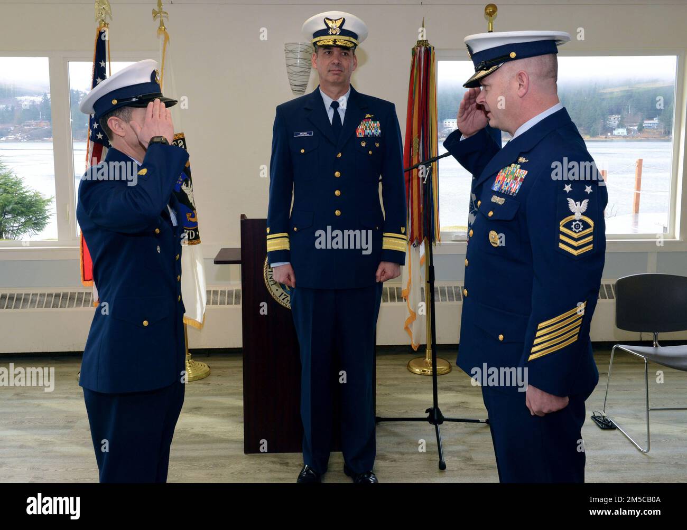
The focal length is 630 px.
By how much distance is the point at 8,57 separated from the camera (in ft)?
15.5

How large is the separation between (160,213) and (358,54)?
3345mm

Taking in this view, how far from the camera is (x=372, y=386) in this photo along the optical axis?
329 cm

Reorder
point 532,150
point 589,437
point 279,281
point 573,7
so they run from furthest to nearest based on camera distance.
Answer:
point 573,7
point 589,437
point 279,281
point 532,150

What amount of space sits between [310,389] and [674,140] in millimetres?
3889

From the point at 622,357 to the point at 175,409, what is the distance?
3.97 metres

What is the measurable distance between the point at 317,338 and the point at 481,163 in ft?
3.58

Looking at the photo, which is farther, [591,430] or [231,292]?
[231,292]

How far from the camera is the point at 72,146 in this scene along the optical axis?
4.85m

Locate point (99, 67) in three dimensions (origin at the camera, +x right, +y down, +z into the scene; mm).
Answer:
(-1436, -1165, 3730)

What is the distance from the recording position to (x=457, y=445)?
3426 millimetres

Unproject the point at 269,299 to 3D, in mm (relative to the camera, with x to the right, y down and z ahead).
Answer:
(-376, 173, 3207)

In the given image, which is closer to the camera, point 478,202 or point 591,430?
point 478,202

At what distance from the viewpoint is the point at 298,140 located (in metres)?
2.80

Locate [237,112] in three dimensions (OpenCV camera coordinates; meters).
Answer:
(-0.81, -1.16, 4.84)

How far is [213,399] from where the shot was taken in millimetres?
4129

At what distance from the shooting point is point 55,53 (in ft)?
15.4

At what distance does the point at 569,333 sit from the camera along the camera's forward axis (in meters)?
1.63

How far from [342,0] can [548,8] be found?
1580mm

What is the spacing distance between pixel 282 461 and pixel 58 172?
2.99m

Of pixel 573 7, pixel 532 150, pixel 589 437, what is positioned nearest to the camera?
pixel 532 150

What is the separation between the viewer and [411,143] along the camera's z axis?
448cm

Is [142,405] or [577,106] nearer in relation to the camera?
[142,405]
